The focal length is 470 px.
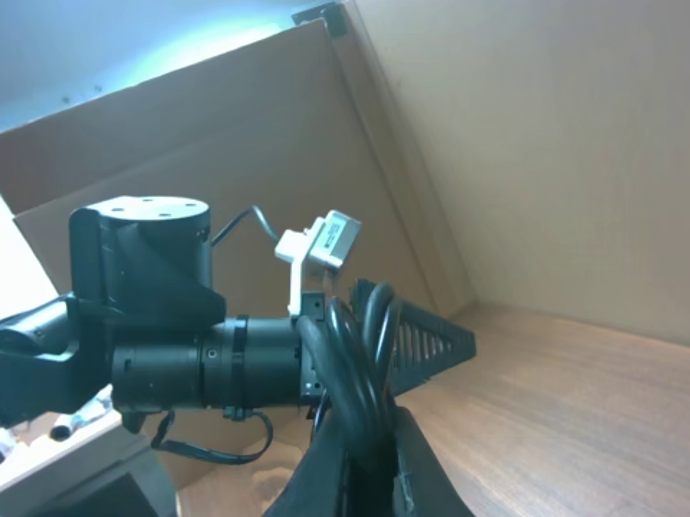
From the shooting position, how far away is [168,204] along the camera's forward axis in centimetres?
28.1

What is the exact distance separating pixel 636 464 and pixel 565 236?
1.266ft

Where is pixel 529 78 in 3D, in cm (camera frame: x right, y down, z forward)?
(28.5, -27.8, 69.7)

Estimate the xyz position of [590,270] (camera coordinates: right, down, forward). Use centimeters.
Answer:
(42.1, 2.1, 77.3)

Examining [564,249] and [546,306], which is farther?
[546,306]

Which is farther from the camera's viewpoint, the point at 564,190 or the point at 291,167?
the point at 291,167

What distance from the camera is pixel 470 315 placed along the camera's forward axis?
1083 millimetres

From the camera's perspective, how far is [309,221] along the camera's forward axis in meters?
1.008

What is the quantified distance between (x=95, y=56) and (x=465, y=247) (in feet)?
5.845

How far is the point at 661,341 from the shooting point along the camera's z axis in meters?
0.700

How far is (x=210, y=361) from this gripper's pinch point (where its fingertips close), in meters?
0.192

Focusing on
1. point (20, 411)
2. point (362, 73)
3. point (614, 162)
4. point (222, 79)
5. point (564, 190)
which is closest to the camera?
point (20, 411)

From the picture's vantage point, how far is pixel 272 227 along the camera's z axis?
0.983 metres

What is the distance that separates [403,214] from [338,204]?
155mm

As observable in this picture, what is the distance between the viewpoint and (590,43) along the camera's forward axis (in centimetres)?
58.9

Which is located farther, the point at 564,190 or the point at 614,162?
the point at 564,190

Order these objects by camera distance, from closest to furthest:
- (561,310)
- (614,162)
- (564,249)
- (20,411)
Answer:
(20,411) < (614,162) < (564,249) < (561,310)

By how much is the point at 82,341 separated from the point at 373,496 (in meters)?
0.247

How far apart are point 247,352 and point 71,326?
101 millimetres

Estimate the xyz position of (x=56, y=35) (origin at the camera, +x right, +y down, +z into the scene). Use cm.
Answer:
(-115.0, -89.5, 192.1)

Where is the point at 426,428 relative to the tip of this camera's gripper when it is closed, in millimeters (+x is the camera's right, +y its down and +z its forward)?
(131, 250, 675)

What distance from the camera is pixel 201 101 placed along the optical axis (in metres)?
0.933

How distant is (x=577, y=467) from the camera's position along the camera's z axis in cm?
56.1

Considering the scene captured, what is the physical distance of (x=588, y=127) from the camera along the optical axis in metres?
0.650

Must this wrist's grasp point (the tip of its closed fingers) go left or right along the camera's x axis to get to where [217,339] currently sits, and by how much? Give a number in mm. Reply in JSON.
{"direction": "left", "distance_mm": 78}

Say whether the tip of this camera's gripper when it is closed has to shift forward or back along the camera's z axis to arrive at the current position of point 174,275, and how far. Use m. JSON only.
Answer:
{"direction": "forward", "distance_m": 0.166}

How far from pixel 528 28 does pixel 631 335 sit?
51.9cm
